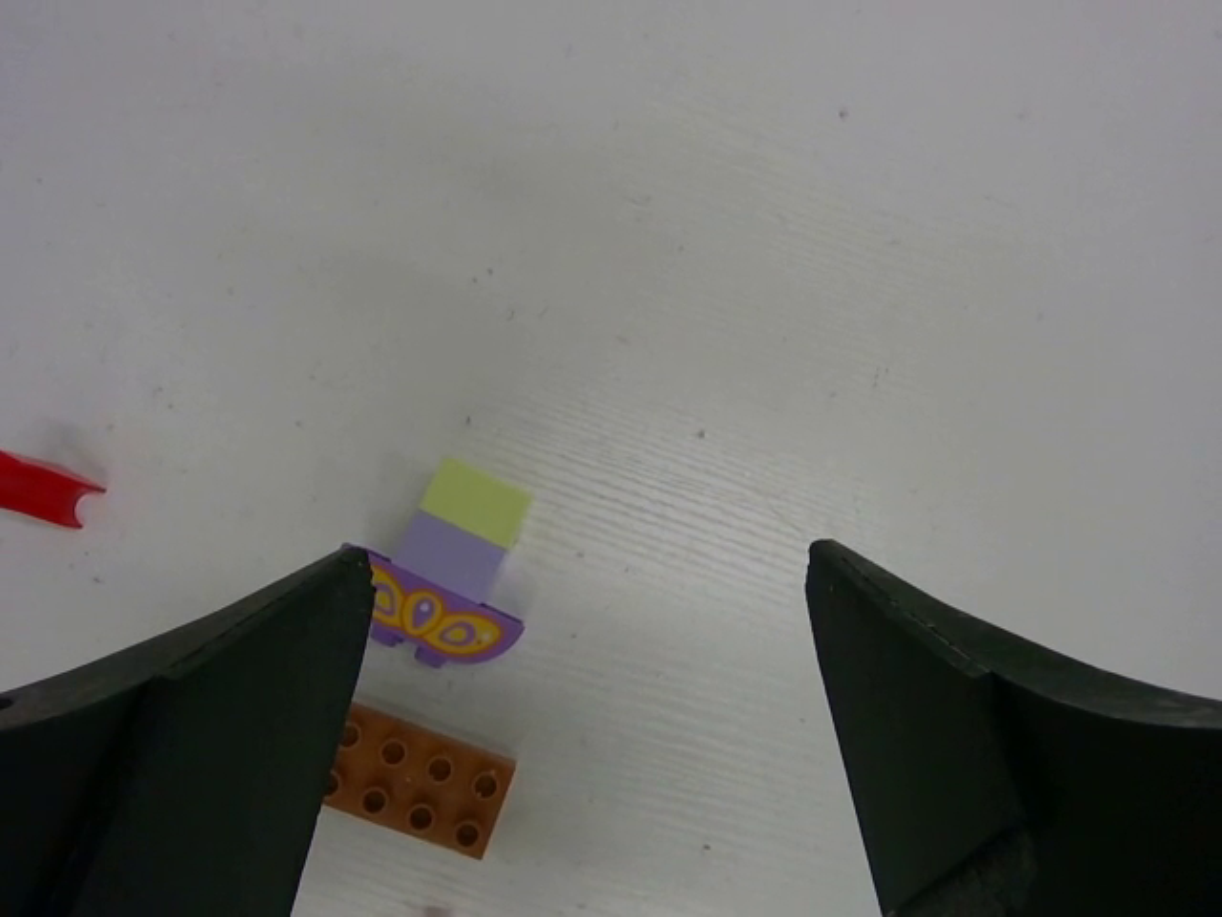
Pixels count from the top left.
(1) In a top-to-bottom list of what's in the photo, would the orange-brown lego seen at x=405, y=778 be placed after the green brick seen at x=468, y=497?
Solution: yes
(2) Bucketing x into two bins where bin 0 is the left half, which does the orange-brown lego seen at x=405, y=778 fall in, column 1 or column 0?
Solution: column 0
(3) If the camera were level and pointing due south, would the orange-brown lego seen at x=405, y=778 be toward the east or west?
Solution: east
